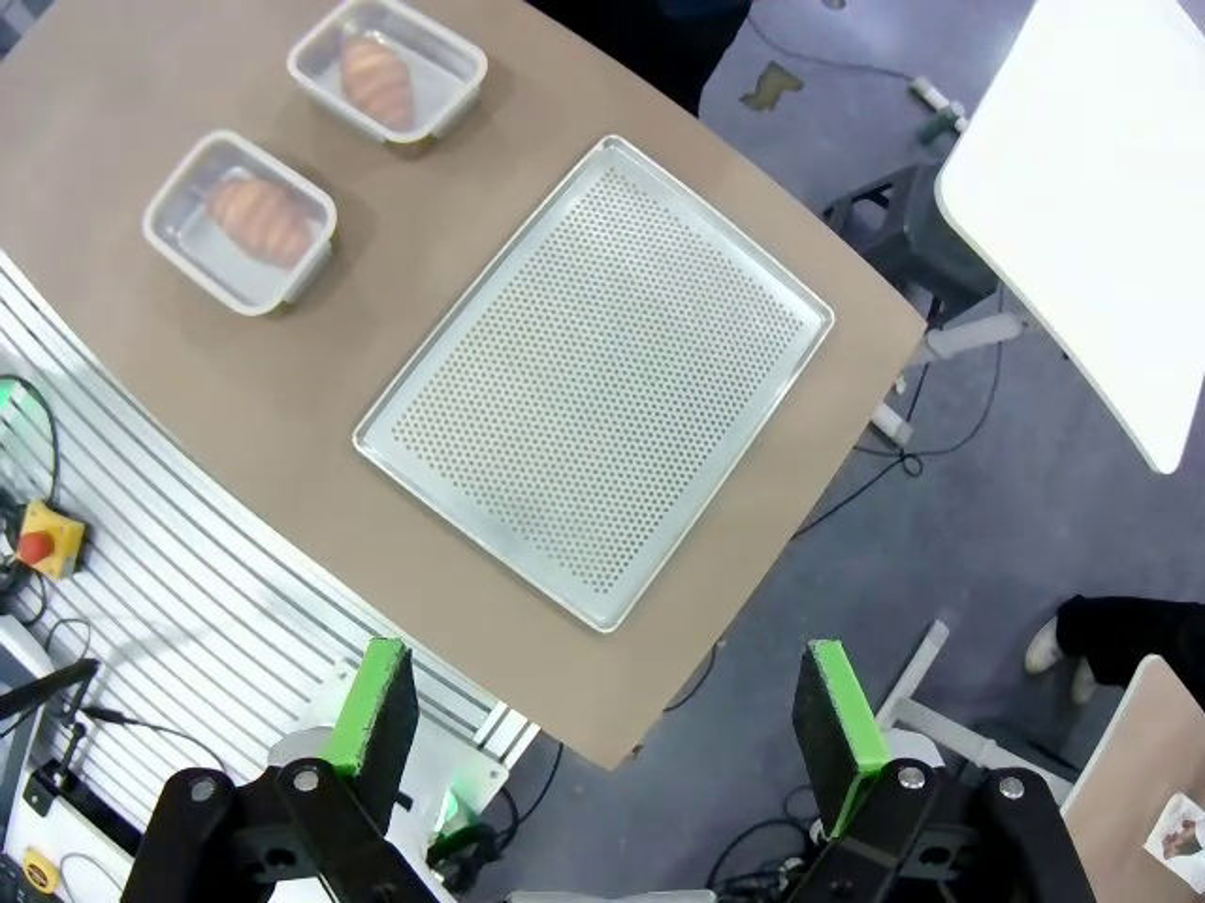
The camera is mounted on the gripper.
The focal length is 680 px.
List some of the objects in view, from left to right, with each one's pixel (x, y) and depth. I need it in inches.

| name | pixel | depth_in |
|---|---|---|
| white table | [208, 623] | 27.8 |
| clear plastic container | [255, 262] | 23.5 |
| brown croissant | [262, 217] | 22.0 |
| brown croissant | [375, 79] | 23.2 |
| clear plastic container | [449, 70] | 24.5 |
| perforated metal tray | [582, 403] | 25.4 |
| black stool | [912, 243] | 48.3 |
| white table | [1076, 175] | 30.3 |

